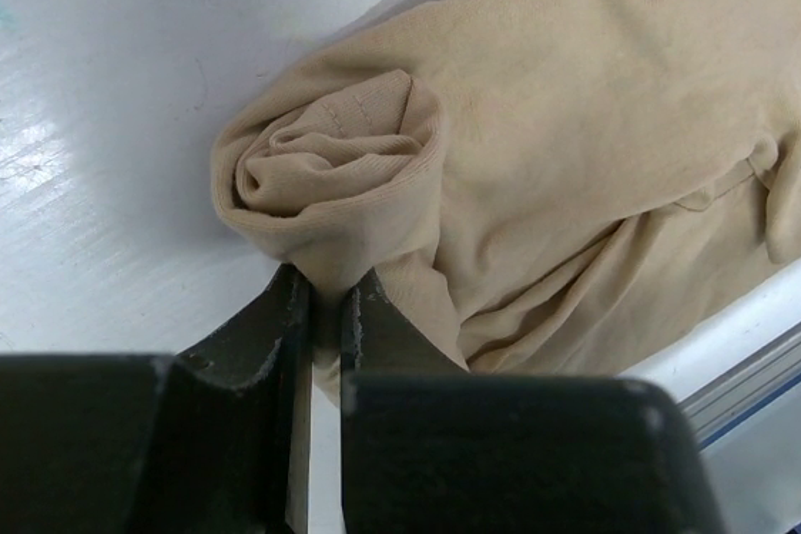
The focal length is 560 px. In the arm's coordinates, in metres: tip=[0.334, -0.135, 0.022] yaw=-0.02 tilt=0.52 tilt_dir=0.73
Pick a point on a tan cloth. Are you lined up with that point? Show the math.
Tan cloth: pixel (565, 155)
Going straight down, the gripper lands at: (322, 238)
Gap right in the picture ≈ 0.078 m
Gap up in the picture ≈ 0.015 m
Picture right, in the arm's axes = (cos(yaw), sin(yaw)) = (cos(-0.02), sin(-0.02)) = (1.000, -0.020)
Picture up, in the arm's axes = (-sin(yaw), cos(yaw)) = (0.020, 1.000)
Move = gap right × picture right + gap up × picture up = 0.078 × (1.000, -0.020) + 0.015 × (0.020, 1.000) = (0.078, 0.013) m
Target = tip + move = (0.334, -0.135) + (0.078, 0.013) = (0.412, -0.122) m
Distance to move = √(0.078² + 0.013²) = 0.079 m
Lined up (within 0.02 m)? 0.079 ≥ 0.02, so no
